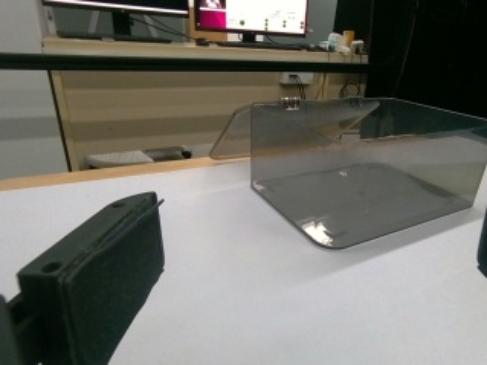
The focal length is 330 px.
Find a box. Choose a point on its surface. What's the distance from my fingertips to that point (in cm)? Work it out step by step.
Where the fingertips would meet: pixel (312, 205), depth ≈ 11.4 cm
Box: pixel (373, 173), depth ≈ 27.4 cm
Ahead = object depth − fingertip depth = 27.4 − 11.4 = 16.0 cm
Right of the fingertips ≈ 6.4 cm
Down from the fingertips ≈ -1.6 cm
Distance = √(ahead² + right² + down²) = √(16.0² + 6.4² + (-1.6)²) = 17.3 cm
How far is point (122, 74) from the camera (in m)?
1.237
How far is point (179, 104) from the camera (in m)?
1.392
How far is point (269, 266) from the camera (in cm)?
26.2
